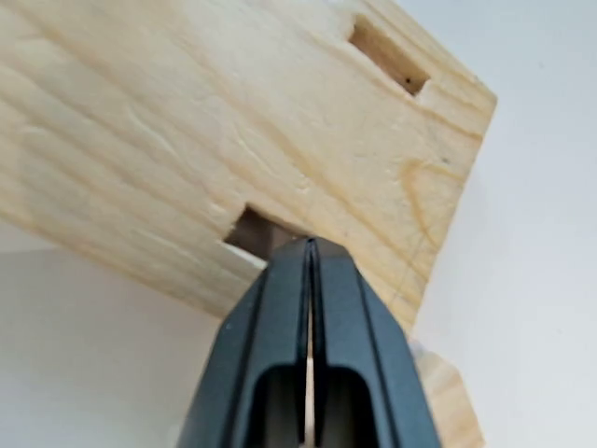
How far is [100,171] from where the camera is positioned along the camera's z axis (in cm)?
7.7

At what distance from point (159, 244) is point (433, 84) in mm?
117

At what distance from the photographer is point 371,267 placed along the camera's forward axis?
0.103 m

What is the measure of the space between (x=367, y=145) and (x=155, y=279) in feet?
0.273

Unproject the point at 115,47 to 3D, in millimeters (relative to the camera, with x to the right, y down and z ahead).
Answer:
(-53, -53, 79)

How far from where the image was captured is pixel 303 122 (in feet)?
0.315

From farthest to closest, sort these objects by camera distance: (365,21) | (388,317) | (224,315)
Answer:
(365,21)
(224,315)
(388,317)

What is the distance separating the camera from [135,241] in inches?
3.11

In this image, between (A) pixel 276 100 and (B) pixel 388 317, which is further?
(A) pixel 276 100

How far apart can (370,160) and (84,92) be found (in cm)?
8.9

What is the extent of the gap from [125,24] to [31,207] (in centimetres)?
5.6

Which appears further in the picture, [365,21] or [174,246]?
[365,21]

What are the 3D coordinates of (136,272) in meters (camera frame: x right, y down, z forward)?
(-0.046, 0.010, 0.078)

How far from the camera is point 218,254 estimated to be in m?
0.085

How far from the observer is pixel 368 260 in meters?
0.103

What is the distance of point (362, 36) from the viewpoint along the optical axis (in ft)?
0.363

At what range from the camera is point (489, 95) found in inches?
4.88

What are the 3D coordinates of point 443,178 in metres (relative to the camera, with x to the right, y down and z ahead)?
(0.056, -0.023, 0.113)

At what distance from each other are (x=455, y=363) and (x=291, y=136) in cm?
11.2

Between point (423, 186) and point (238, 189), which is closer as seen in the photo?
point (238, 189)

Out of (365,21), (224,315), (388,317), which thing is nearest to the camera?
(388,317)

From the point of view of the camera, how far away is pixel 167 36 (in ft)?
0.273
